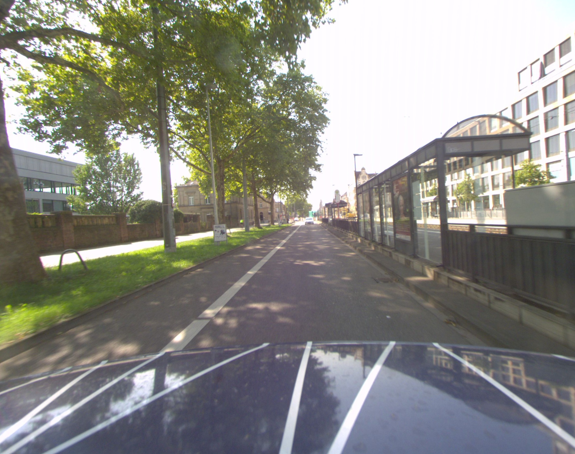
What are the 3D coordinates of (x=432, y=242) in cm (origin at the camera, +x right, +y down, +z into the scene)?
(564, 60, 900)

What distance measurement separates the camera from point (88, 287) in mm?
6593

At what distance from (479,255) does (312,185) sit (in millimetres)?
40217

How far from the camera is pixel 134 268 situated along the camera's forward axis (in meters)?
8.81

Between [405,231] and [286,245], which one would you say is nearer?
[405,231]

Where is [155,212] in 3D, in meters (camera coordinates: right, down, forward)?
(-13.08, -1.50, 26.12)

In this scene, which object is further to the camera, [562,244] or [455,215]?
[455,215]

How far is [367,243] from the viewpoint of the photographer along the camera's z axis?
10739 mm

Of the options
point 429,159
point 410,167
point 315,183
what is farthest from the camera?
point 315,183

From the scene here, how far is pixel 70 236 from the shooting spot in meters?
17.4

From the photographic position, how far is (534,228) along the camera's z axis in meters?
2.53

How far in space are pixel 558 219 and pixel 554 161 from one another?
4720 cm

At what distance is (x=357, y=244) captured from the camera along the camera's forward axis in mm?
12064

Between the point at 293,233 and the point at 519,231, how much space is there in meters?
21.5

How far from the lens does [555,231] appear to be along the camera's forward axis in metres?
2.29

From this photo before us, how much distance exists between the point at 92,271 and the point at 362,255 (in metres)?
9.45

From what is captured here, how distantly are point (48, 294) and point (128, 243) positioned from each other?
18024 millimetres

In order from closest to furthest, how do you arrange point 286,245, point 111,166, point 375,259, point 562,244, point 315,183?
point 562,244 < point 375,259 < point 286,245 < point 111,166 < point 315,183

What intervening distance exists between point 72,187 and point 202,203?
72.0 ft

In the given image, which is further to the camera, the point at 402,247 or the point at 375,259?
the point at 375,259

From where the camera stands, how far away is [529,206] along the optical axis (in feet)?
8.40

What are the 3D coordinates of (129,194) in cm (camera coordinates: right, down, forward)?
(-2302, -478, 3862)

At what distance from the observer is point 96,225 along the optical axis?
19.7m
